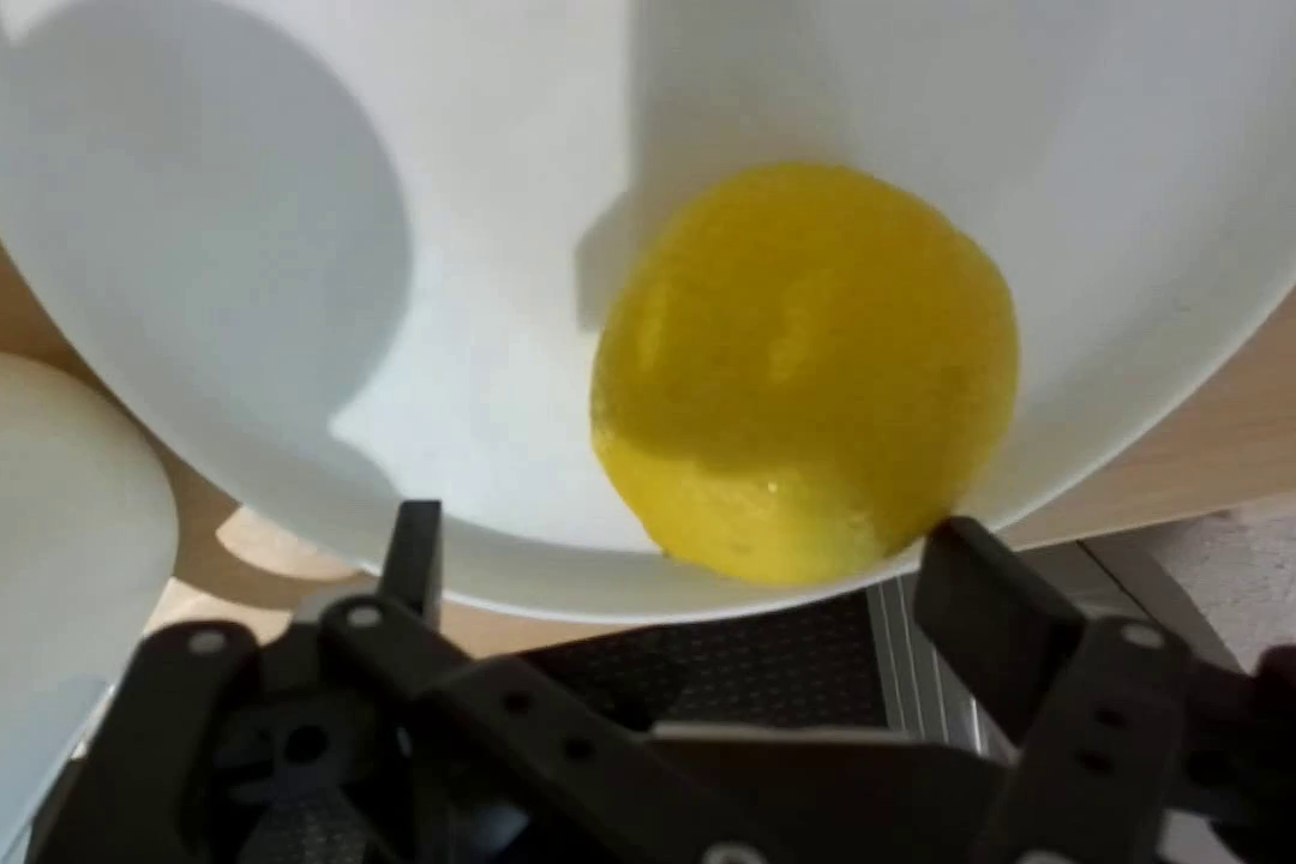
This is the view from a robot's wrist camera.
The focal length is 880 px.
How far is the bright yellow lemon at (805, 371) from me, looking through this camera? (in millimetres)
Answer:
approx. 142 millimetres
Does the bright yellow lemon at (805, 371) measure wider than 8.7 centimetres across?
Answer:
no
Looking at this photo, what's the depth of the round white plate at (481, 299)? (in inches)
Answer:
approx. 7.4 inches
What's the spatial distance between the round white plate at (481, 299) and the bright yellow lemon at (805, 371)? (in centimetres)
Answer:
approx. 7.4 centimetres
